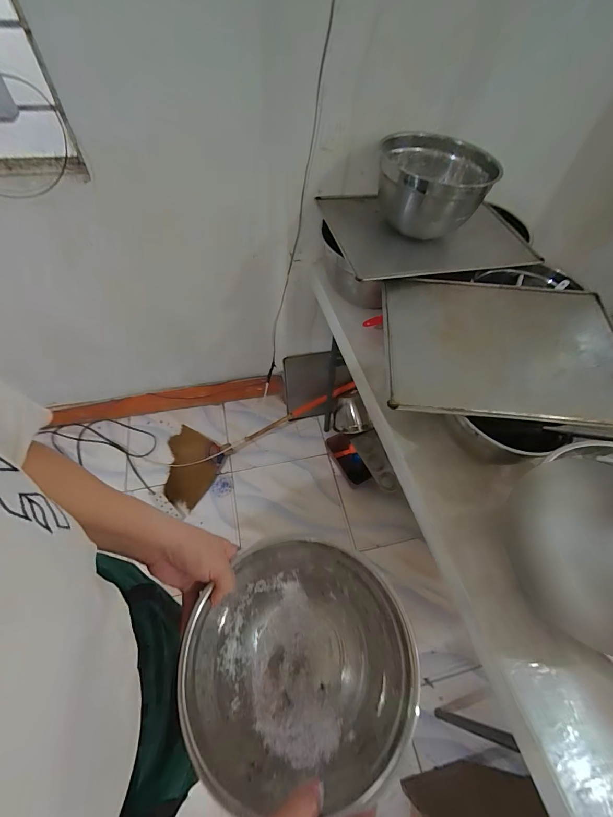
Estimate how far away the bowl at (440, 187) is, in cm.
75.3
